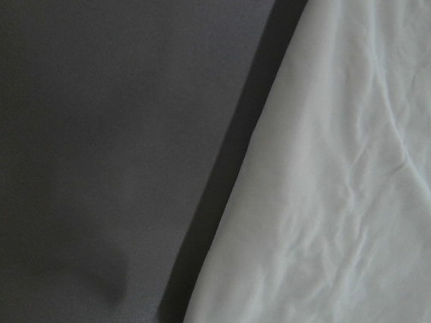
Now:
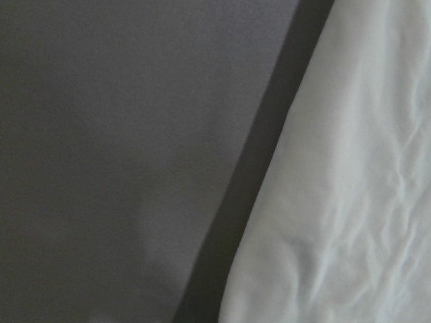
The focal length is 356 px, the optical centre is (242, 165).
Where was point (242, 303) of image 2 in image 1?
[213, 298]
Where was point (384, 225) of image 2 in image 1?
[337, 231]
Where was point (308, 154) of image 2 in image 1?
[266, 174]
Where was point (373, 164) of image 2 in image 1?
[325, 179]
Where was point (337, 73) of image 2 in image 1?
[290, 106]
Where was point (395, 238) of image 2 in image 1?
[348, 242]
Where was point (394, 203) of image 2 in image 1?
[346, 212]
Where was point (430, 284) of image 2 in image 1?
[383, 281]
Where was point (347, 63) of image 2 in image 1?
[298, 98]
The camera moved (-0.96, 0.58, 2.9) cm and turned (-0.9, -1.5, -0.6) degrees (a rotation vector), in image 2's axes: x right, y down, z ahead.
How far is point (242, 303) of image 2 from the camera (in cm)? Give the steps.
Match in image 1: (213, 298)
Lens distortion: small
Corrected for the turn = (213, 298) rotated by (0.9, 1.5, 0.6) degrees = (221, 291)
Parallax in x = 221 - 242 = -21 px
Pixels from centre = 221 - 242 = -21 px
Depth = (focal length * move right - pixels from centre * move ahead) / parallax = (356 * (-0.96) - (-21) * 2.9) / (-21) = (-341.76 - (-60.9)) / (-21) = -280.86 / (-21) = 13.4 cm
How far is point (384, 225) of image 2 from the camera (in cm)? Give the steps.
Match in image 1: (337, 231)
Lens distortion: small
Corrected for the turn = (337, 231) rotated by (0.9, 1.5, 0.6) degrees = (346, 227)
Parallax in x = 346 - 384 = -38 px
Pixels from centre = 346 - 242 = 104 px
Depth = (focal length * move right - pixels from centre * move ahead) / parallax = (356 * (-0.96) - 104 * 2.9) / (-38) = (-341.76 - 301.6) / (-38) = -643.36 / (-38) = 16.9 cm
